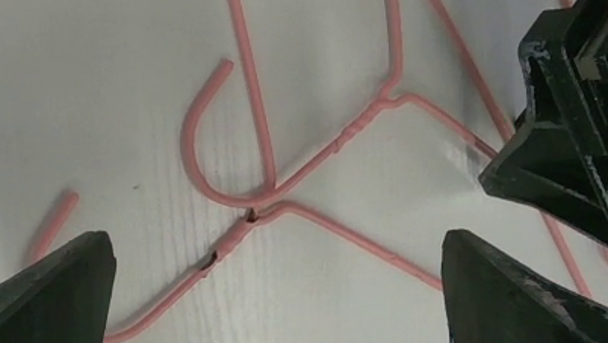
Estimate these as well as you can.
Input: Estimate depth: the spot at pixel <378, 247>.
Output: 307 millimetres
Input: How far off is the hook at pixel <189, 138> from whoever took this picture?
Output: 264 millimetres
Input: what is distance of the spot at pixel <265, 85> to the camera
Output: 277 millimetres
